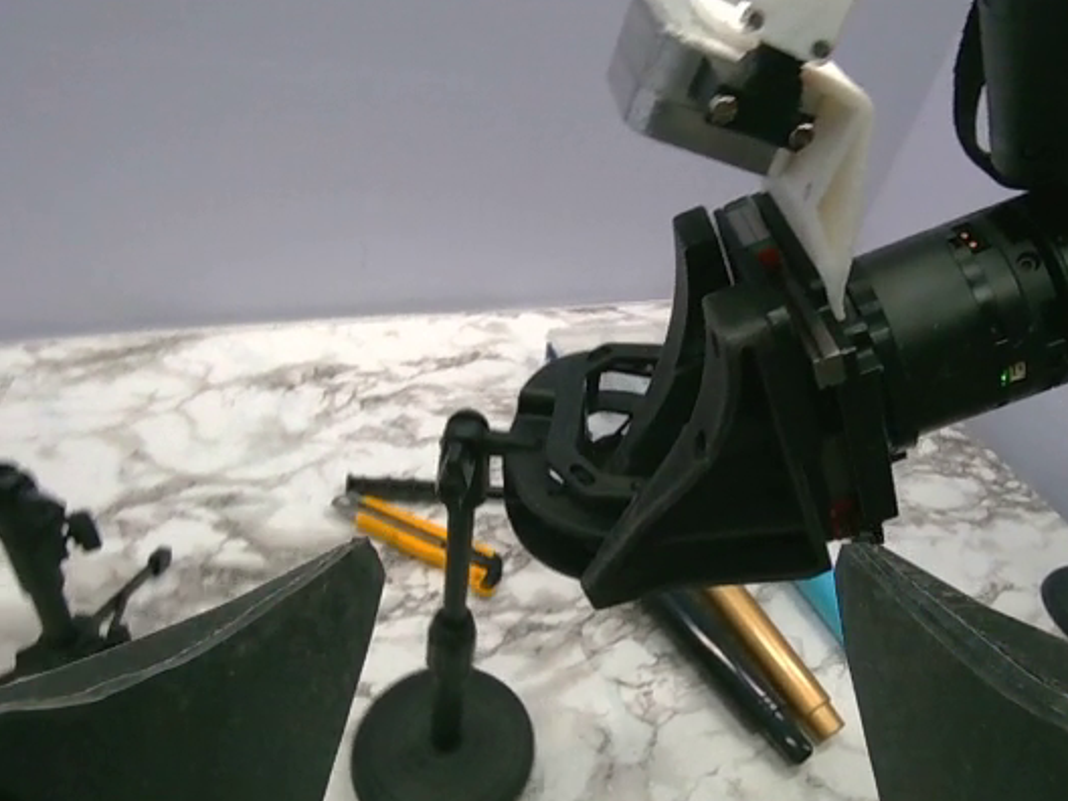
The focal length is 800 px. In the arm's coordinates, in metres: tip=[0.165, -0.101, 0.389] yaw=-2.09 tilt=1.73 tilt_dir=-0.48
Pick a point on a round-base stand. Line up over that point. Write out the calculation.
Round-base stand: pixel (427, 793)
Spot straight below the gripper: below the picture
Gap right in the picture ≈ -0.029 m
Gap up in the picture ≈ 0.121 m
Picture right, in the arm's axes = (cos(yaw), sin(yaw)) = (cos(-2.09), sin(-2.09)) = (-0.496, -0.868)
Picture up, in the arm's axes = (-sin(yaw), cos(yaw)) = (0.868, -0.496)
Move = gap right × picture right + gap up × picture up = -0.029 × (-0.496, -0.868) + 0.121 × (0.868, -0.496) = (0.119, -0.035) m
New position = tip + move = (0.165, -0.101) + (0.119, -0.035) = (0.284, -0.136) m
Distance to move = √(0.119² + (-0.035)²) = 0.124 m
Lined up to begin with (within 0.02 m)? 0.124 ≥ 0.02, so no
